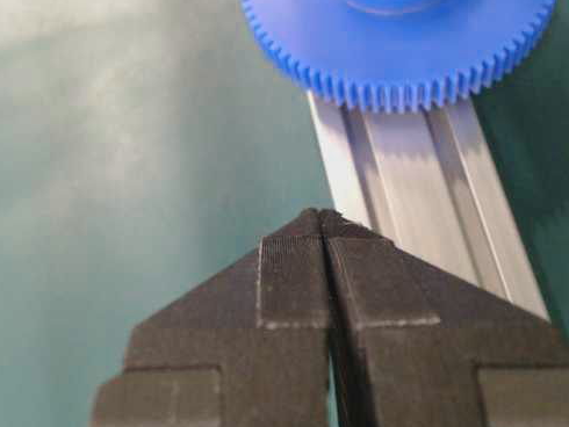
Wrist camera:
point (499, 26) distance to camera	0.26 meters
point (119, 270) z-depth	0.30 meters
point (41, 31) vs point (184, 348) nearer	point (184, 348)
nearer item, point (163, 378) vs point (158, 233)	point (163, 378)
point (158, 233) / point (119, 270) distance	0.02 meters
